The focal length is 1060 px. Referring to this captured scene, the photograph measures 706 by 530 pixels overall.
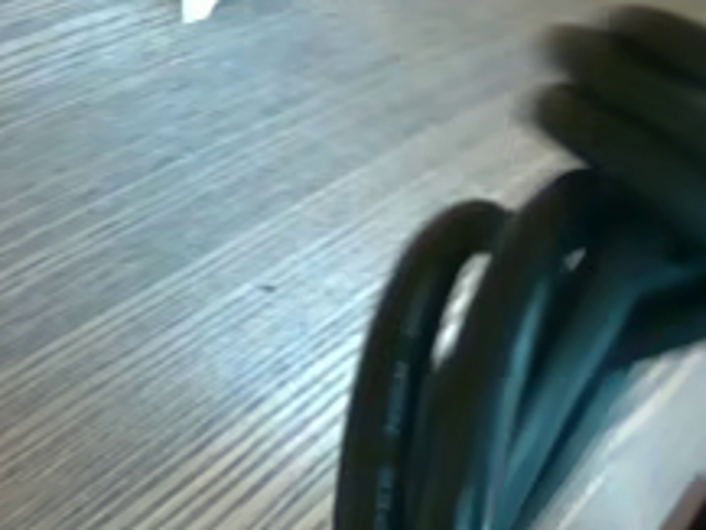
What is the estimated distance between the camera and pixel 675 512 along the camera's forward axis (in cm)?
50.6

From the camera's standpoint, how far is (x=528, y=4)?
14.55 inches

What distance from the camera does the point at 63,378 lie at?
240 mm

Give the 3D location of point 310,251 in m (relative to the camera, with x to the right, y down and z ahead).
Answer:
(-0.011, -0.004, 0.297)

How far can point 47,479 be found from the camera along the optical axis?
240 mm

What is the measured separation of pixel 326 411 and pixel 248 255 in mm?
57

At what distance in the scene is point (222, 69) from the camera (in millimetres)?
267

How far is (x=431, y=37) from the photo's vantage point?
329 mm

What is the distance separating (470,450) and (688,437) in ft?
1.506

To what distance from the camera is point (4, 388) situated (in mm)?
230

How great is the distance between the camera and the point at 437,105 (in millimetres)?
335

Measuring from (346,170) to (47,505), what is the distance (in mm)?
123

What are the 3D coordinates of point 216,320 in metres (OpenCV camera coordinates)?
(-0.034, 0.014, 0.273)

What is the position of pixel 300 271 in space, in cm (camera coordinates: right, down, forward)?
(-1.4, 0.2, 29.5)

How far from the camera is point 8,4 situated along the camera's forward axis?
8.72 inches
